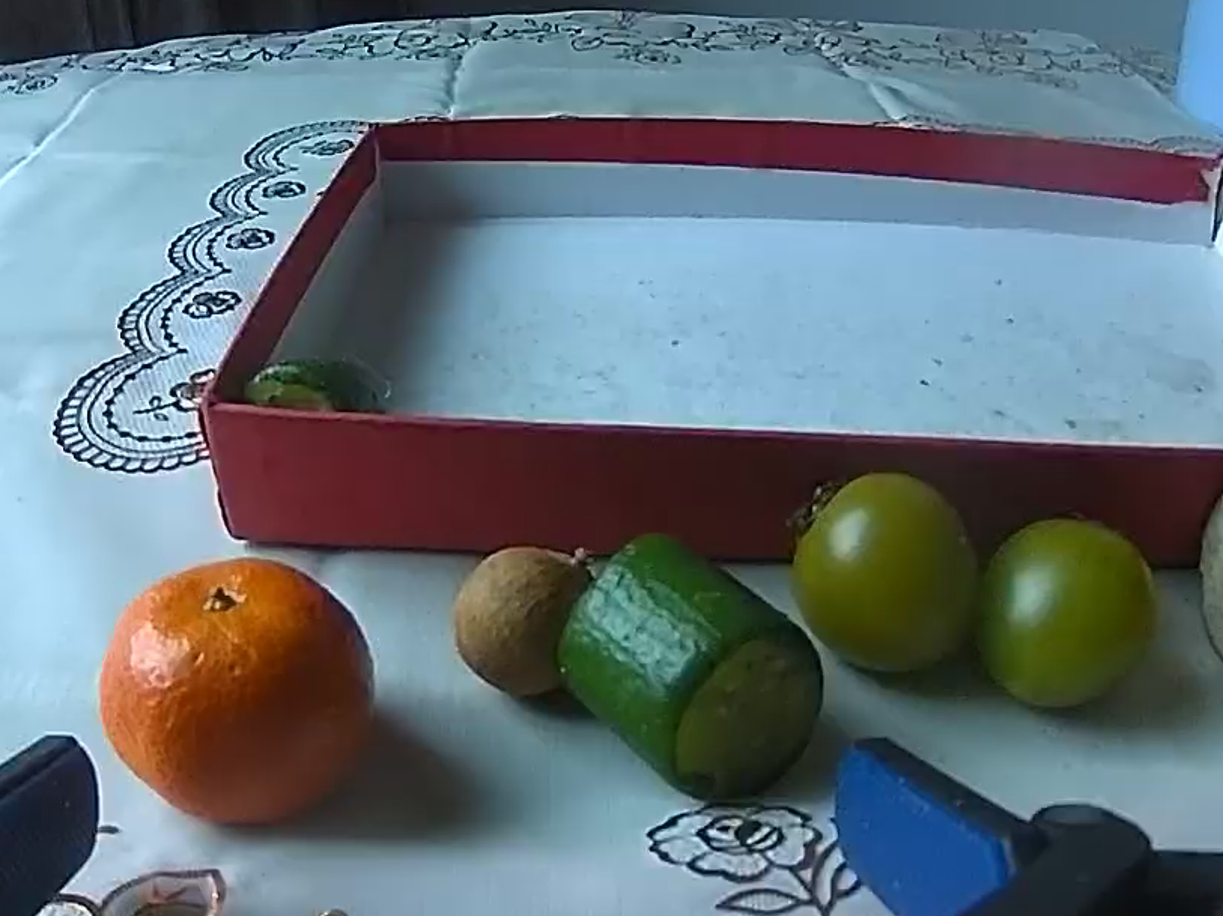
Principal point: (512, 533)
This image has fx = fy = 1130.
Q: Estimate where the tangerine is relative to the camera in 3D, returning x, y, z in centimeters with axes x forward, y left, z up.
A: 15.9, 3.4, -3.0
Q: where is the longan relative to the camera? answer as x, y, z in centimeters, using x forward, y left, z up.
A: 18.6, -0.8, -2.3
